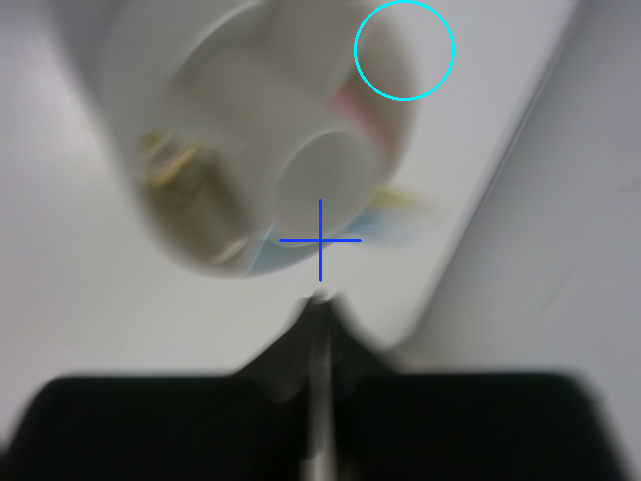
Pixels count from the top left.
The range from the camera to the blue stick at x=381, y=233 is 20.9 cm.
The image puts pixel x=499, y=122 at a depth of 46.4 cm.
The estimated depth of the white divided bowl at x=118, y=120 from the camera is 16.2 cm.
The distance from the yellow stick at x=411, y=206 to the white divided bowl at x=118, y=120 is 14.5 cm.
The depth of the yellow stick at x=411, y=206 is 21.3 cm.
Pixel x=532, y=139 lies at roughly 54.5 cm from the camera.
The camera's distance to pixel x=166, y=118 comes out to 16.6 cm.
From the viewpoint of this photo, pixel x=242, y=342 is 45.3 cm away.
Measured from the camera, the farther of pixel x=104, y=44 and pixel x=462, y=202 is pixel x=462, y=202.
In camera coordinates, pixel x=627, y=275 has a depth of 50.1 cm.
